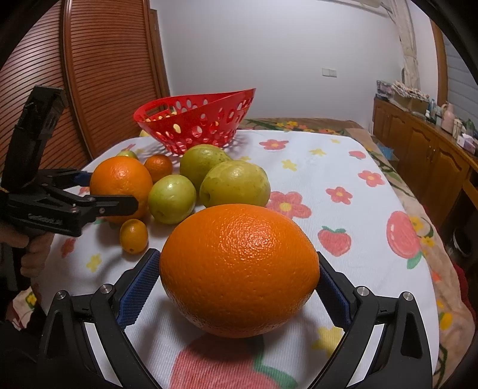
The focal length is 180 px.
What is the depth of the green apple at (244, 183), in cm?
16.4
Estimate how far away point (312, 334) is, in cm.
9.2
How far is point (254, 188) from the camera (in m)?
0.156
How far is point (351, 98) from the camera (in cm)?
155.2
